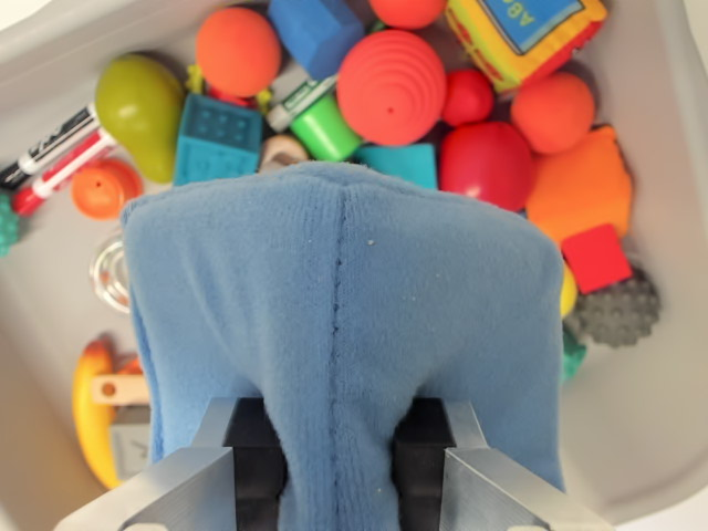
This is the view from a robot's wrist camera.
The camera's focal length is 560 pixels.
Q: If a loop walks image rows from top to bottom, which of the green cylinder located at (328, 137) or the yellow ball does it hit first?
A: the green cylinder
Q: If the green cylinder located at (328, 137) and the yellow ball swapped places, would the green cylinder located at (328, 137) end up farther left in the picture?
A: no
Q: If the gripper ignored the item closer to the image's bottom edge, which of the red soft block located at (593, 253) or the green cylinder located at (328, 137) would it pick?
A: the green cylinder
Q: If this photo were flipped left-to-right, would the yellow ball appear to the right or left of the green cylinder located at (328, 137)?
A: left
Q: Which side edge, left or right, could the red soft block located at (593, 253) reach with the shorter sideways trip?
A: right
